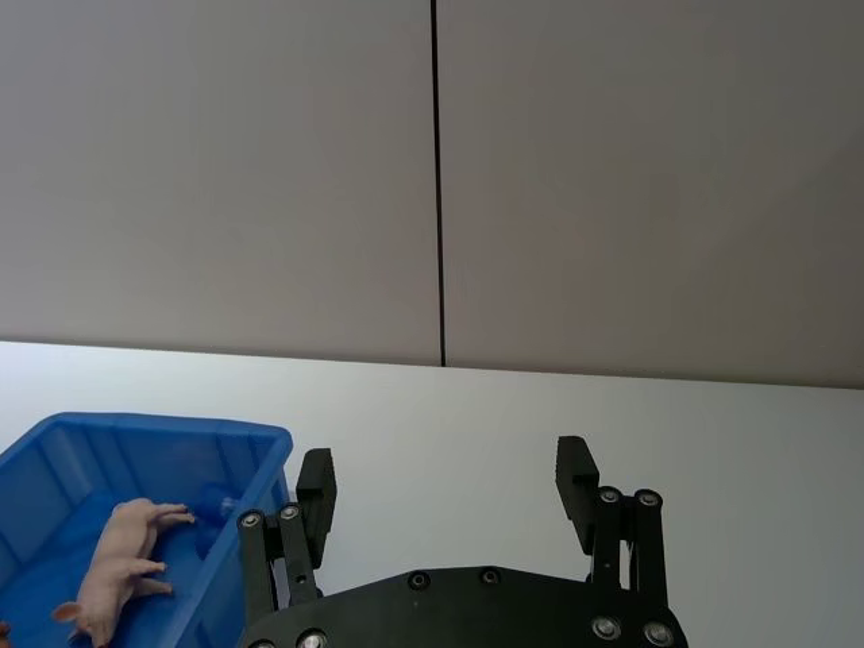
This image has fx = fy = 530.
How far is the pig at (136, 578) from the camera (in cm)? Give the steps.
Physical span ~ 4.5 cm
Opposite edges: (95, 554), (161, 593)
Apparent span = sqrt((161 - 95)**2 + (593 - 554)**2) = 77 px
Distance from the camera = focal length * physical span / apparent span = 530 * 4.5 / 77 = 31.0 cm
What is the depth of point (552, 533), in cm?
34.8
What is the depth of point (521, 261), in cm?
46.6
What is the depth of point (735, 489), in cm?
37.6
